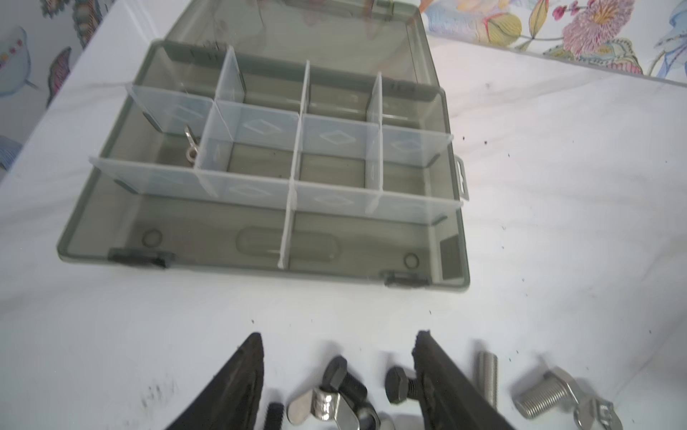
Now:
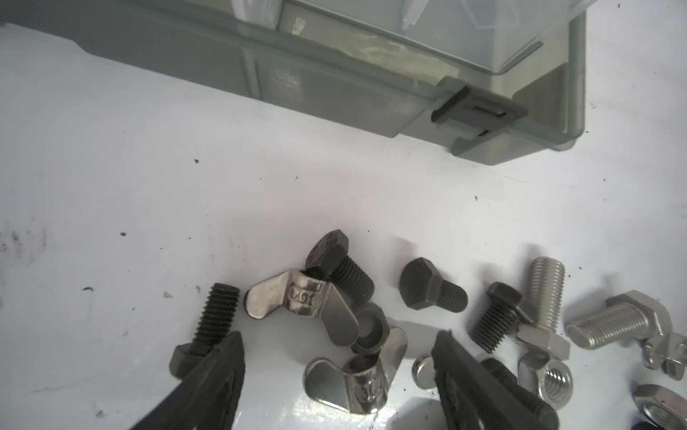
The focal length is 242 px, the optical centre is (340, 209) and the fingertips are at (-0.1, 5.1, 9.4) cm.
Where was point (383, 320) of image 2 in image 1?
[375, 416]
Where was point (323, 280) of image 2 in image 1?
[334, 392]
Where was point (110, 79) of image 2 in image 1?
[205, 285]
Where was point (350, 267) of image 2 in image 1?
[349, 381]
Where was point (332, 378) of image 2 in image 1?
out of view
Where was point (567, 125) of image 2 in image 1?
[463, 274]
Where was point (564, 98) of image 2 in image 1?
[460, 255]
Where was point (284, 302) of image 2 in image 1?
[311, 411]
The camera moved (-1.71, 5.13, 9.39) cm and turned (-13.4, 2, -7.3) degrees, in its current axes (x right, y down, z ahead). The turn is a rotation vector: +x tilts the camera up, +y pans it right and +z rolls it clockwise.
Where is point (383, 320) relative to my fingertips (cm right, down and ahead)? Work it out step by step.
Match in image 1: (375, 416)
Lens distortion: small
With the camera's turn undone = (375, 416) rotated by (13.4, -2, 7.3) degrees = (343, 335)
Shift in x = 343 − 383 = -40 px
Pixels from centre = 343 − 340 = 3 px
Depth = (focal length × move right − pixels from centre × move ahead) ÷ shift = (242 × (-1.71) − 3 × 9.39) ÷ (-40) = (-413.82 − 28.17) ÷ (-40) = -441.99 ÷ (-40) = 11.0 cm
Right of the camera ≈ 2.0 cm
Down from the camera ≈ 4.8 cm
Offset = (right, down, depth) − fingertips = (2.0, 4.8, 11.0) − (-0.1, 5.1, 9.4) = (2.1, -0.3, 1.6) cm
If I closed now, would that point be between the fingertips? no
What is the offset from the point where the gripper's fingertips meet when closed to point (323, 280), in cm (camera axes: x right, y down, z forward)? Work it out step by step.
Match in image 1: (334, 392)
Lens distortion: small, but non-square pixels can throw off triangulation
Depth by eye ≈ 11.1 cm
Right of the camera ≈ -0.8 cm
Down from the camera ≈ 3.1 cm
Offset = (right, down, depth) − fingertips = (-0.8, 3.1, 11.1) − (-0.1, 5.1, 9.4) = (-0.7, -2.0, 1.7) cm
If I closed now, would that point be between the fingertips? no
